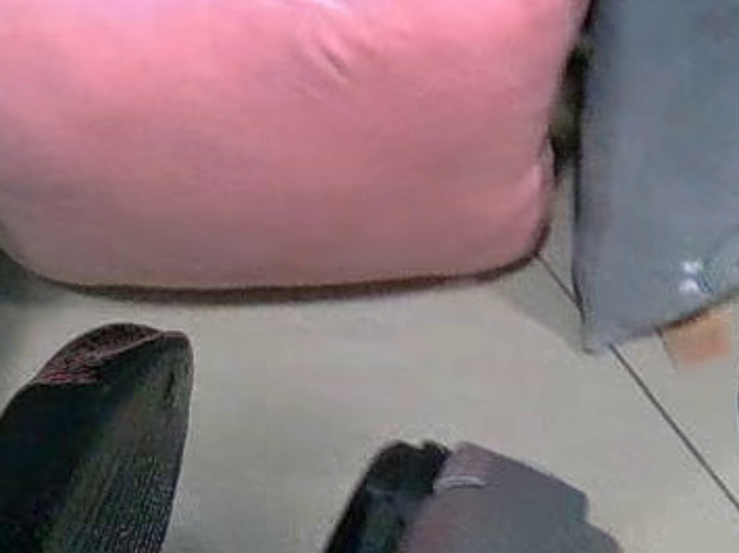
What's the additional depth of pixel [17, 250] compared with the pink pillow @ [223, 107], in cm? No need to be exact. 12 centimetres
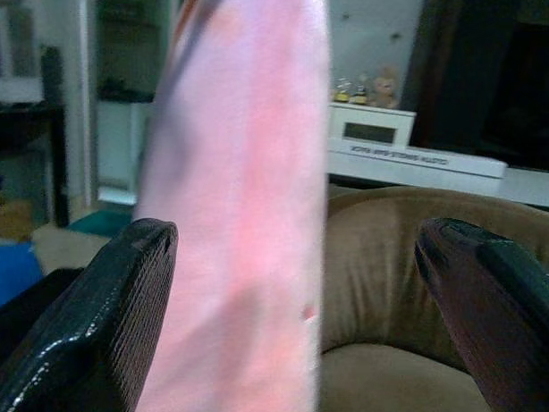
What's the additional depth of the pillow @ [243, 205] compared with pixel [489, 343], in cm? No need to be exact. 11 centimetres
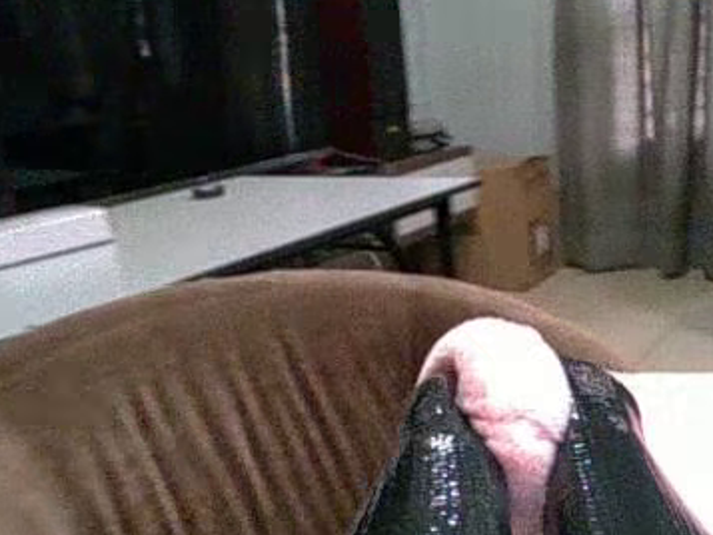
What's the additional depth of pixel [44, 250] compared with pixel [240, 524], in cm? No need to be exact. 45 centimetres
